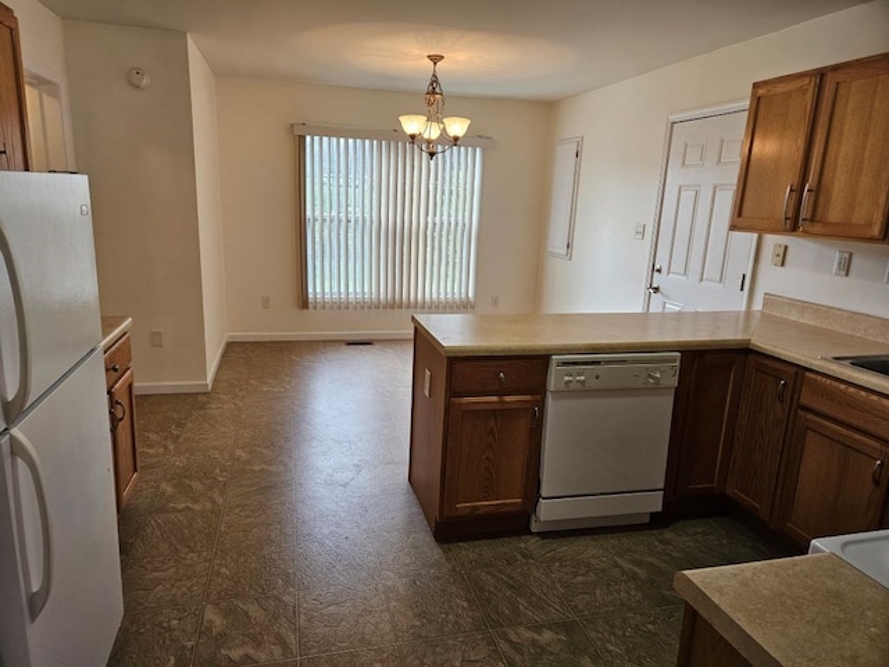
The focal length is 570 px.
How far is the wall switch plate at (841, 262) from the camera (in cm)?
285.5
